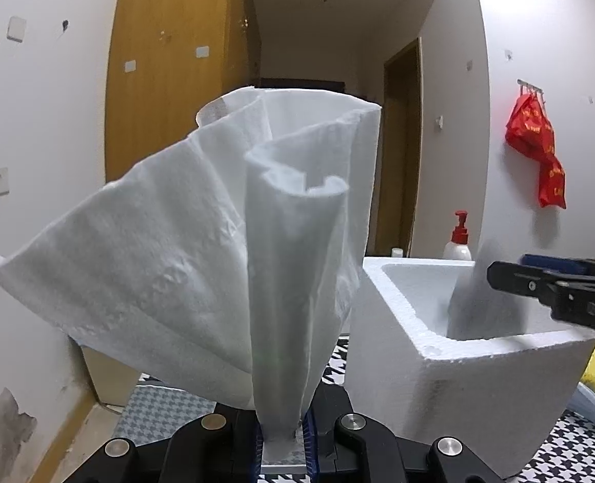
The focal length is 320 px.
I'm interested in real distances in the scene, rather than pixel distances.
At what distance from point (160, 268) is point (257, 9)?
3400 millimetres

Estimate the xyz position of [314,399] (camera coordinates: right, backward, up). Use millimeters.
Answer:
(5, -84, -46)

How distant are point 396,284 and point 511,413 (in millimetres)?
168

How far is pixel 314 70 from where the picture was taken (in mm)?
3577

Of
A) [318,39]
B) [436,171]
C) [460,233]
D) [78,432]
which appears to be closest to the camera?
[460,233]

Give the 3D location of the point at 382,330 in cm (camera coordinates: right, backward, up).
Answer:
(6.1, -21.1, -6.2)

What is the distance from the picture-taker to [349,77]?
361.2cm

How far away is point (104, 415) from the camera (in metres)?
1.019

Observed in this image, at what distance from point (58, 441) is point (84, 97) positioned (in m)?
1.426

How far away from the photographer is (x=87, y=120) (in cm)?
110.4

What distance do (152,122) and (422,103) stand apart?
5.760ft

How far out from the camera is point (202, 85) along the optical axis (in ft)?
4.137

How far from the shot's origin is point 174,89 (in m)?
1.253

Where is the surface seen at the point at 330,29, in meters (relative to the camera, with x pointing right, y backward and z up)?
(0.397, -3.009, 2.434)

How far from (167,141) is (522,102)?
1747 millimetres

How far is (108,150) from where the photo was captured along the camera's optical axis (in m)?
1.296

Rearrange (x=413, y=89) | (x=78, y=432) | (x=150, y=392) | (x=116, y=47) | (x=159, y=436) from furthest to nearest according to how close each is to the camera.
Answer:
(x=413, y=89) > (x=116, y=47) > (x=78, y=432) > (x=150, y=392) > (x=159, y=436)

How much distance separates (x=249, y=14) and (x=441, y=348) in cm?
274.9

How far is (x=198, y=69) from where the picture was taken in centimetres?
124.0

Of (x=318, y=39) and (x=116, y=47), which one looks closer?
(x=116, y=47)

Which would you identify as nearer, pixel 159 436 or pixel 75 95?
pixel 159 436

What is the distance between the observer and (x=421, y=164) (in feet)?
6.818

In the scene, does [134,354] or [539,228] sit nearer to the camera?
[134,354]
